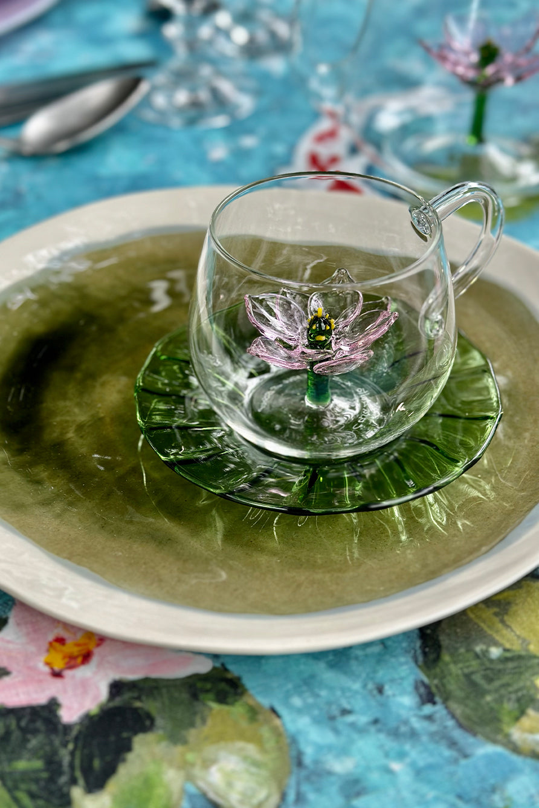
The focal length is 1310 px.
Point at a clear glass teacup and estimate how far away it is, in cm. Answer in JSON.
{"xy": [330, 309], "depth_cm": 48.2}
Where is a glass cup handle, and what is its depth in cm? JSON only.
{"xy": [486, 231], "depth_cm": 51.6}
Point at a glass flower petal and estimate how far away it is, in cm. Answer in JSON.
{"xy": [277, 354], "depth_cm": 49.3}
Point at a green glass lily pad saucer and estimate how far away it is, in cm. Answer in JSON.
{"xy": [303, 481], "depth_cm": 46.6}
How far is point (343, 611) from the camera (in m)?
0.417
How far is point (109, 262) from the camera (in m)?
0.586
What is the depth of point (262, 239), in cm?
51.9
